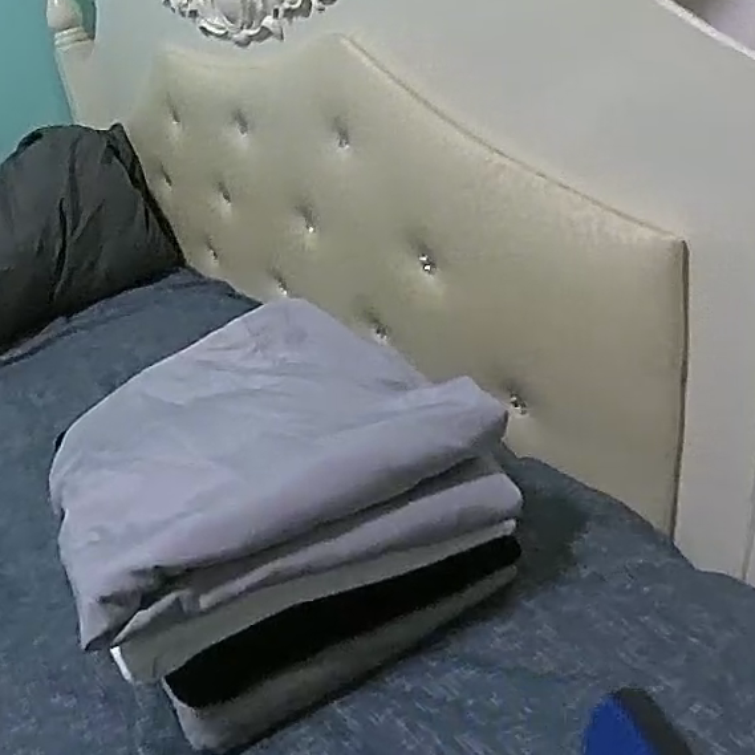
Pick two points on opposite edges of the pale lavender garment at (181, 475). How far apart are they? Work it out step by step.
Actual span ≈ 24.1 cm
Endpoints: (58, 537), (405, 363)
Span in the image = √((405 − 58)² + (537 − 363)²) = 388 px
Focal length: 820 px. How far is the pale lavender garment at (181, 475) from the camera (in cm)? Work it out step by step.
Depth = focal length × actual span / span in the image = 820 × 24.1 / 388 = 50.9 cm
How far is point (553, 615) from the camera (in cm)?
47.7
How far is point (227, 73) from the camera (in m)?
0.778
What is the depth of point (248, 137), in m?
0.803
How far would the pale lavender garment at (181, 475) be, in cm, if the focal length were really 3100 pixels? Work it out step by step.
Depth = focal length × actual span / span in the image = 3100 × 24.1 / 388 = 192.6 cm
